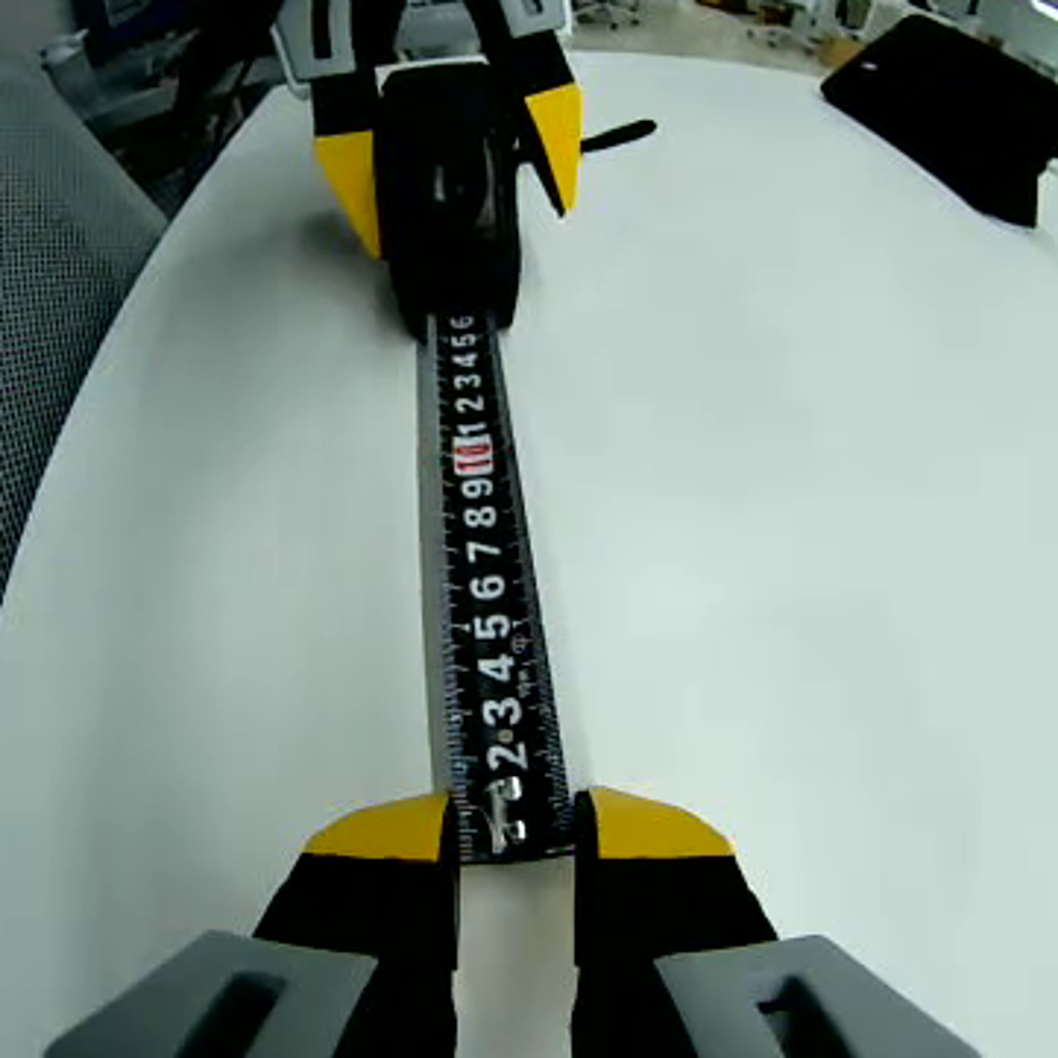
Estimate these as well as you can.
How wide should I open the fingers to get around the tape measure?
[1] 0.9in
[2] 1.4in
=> 1
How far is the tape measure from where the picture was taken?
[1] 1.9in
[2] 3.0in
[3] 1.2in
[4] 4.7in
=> 4
